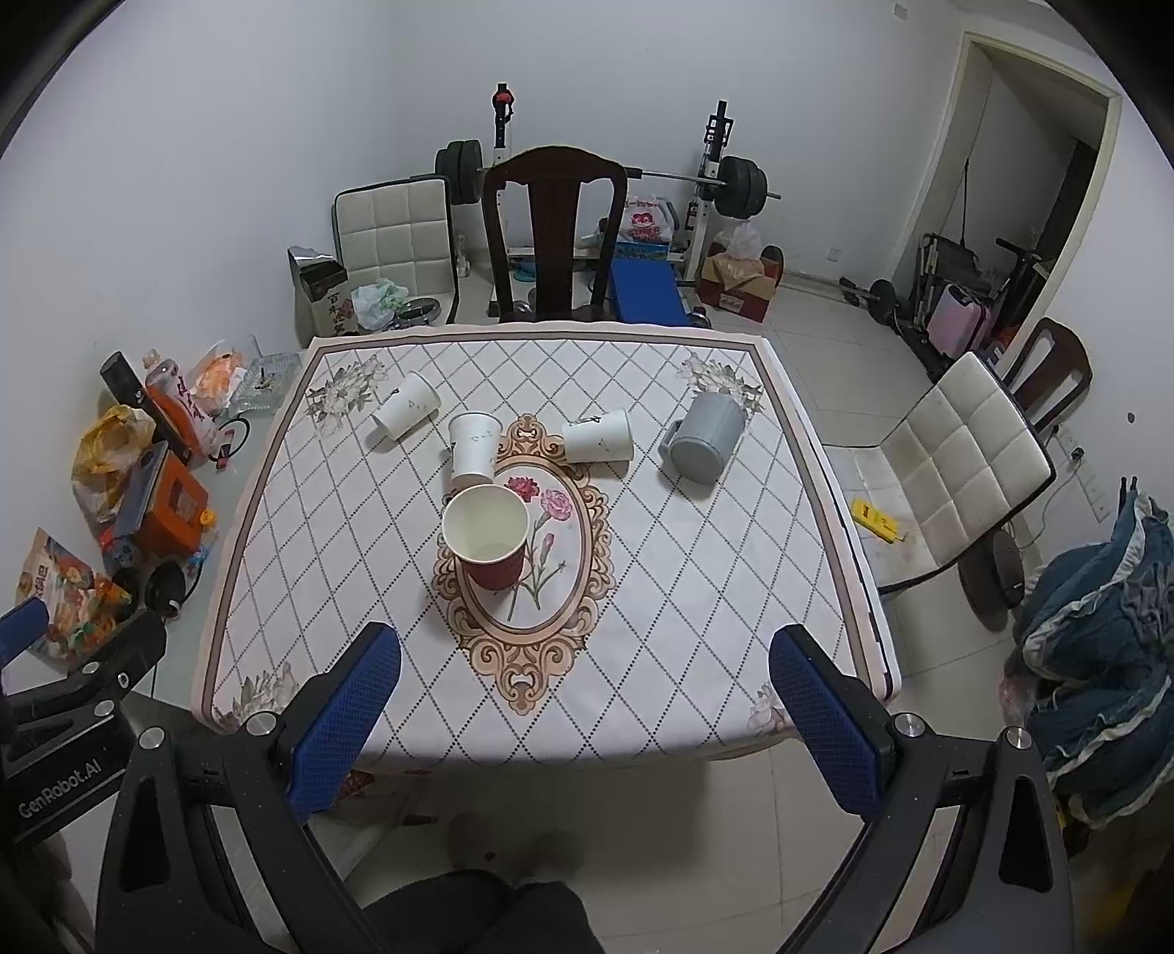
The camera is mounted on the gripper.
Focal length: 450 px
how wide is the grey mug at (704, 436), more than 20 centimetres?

no

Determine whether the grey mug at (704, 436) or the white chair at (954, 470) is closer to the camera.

the grey mug

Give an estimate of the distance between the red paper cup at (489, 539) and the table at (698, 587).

25.5 centimetres

